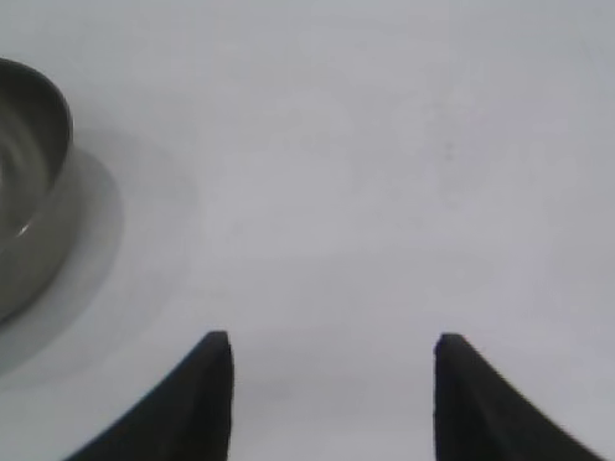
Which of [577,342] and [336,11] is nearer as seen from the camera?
[577,342]

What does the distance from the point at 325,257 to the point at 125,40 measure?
307 millimetres

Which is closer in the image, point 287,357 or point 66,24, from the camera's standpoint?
point 287,357

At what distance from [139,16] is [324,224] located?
0.312 metres

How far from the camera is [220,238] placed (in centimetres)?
41.5

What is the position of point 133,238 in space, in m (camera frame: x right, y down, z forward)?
(-0.114, 0.005, 0.424)

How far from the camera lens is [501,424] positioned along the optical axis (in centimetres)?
8.8

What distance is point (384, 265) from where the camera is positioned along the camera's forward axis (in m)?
0.384

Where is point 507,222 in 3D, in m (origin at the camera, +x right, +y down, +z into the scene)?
(0.125, -0.005, 0.391)

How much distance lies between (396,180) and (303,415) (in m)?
0.170

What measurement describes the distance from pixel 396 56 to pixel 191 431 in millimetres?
457

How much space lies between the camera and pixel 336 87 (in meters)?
0.494

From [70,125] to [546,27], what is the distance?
369 mm

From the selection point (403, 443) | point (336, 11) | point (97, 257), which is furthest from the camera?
point (336, 11)

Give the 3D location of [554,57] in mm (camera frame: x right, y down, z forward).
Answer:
(191, -133, 481)

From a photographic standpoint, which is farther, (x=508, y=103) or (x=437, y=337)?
(x=508, y=103)

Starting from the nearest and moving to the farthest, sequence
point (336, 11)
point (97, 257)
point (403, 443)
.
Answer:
point (403, 443) < point (97, 257) < point (336, 11)

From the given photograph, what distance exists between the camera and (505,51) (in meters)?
0.494

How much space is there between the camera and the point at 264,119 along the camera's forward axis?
18.95 inches

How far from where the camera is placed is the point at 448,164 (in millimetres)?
428

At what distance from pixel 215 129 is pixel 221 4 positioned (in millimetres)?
169

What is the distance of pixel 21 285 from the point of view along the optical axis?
1.185 feet

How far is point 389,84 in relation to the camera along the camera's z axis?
487mm
